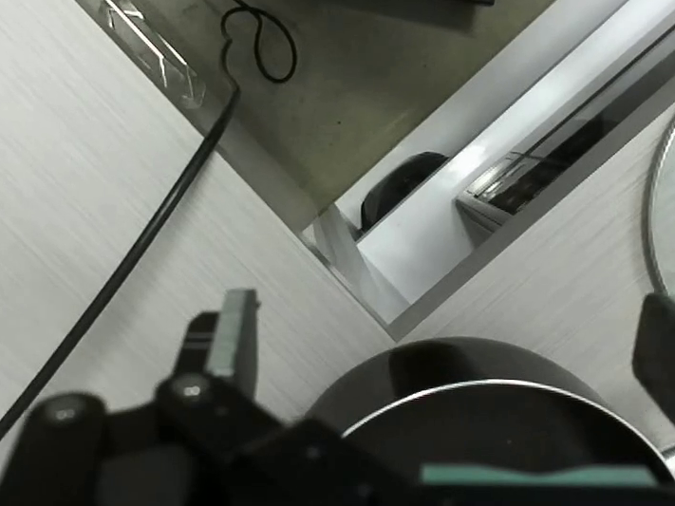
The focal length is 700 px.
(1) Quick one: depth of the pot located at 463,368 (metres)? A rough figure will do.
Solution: 0.40 m
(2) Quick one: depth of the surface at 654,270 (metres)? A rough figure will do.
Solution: 0.49 m
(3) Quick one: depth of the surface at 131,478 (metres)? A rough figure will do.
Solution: 0.11 m
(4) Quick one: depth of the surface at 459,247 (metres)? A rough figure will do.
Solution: 0.94 m
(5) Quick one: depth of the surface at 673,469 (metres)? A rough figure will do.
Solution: 0.51 m
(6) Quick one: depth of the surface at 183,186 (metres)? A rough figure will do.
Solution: 0.45 m
